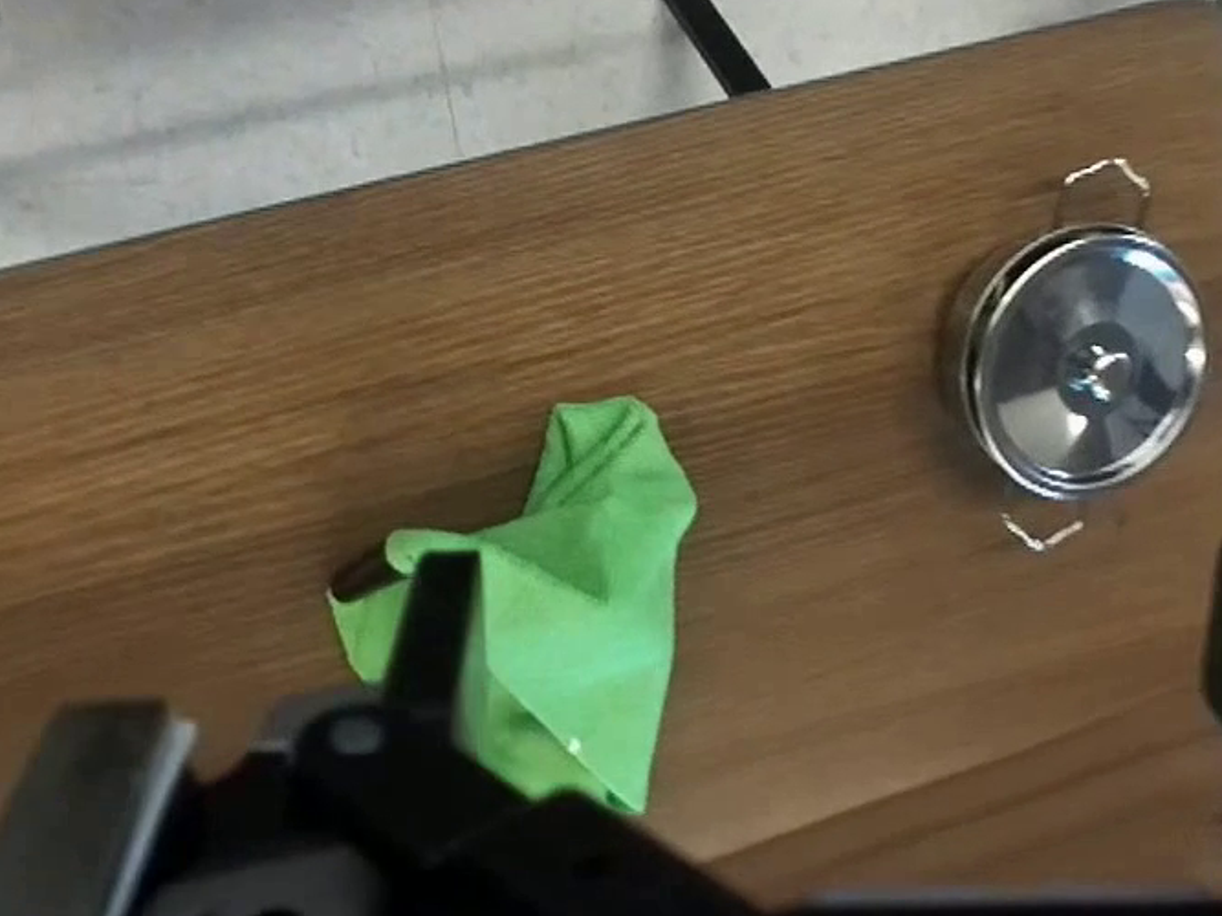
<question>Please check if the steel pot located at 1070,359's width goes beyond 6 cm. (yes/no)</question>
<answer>Yes.</answer>
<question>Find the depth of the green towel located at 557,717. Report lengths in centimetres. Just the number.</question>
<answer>46.0</answer>
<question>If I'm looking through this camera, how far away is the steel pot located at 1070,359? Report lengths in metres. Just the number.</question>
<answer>0.477</answer>
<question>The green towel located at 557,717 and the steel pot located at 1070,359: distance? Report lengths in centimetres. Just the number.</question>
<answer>22.0</answer>
